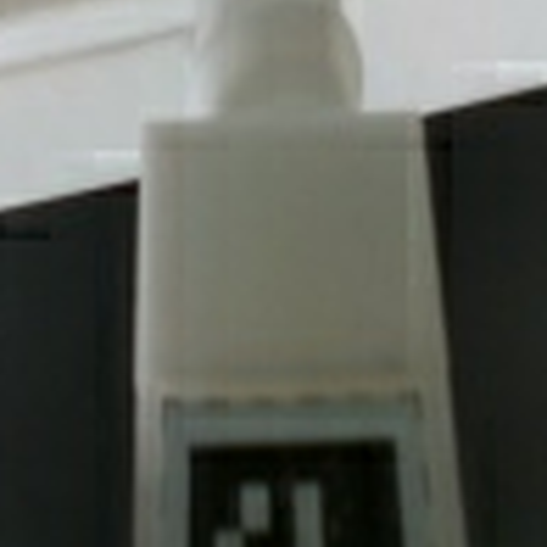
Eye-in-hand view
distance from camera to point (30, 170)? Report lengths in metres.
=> 0.178
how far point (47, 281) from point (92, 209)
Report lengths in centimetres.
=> 2.2
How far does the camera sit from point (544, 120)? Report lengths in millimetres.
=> 224
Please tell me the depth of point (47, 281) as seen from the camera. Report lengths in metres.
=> 0.240
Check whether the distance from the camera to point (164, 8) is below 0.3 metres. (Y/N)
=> Y
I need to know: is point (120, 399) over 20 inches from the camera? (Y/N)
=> N
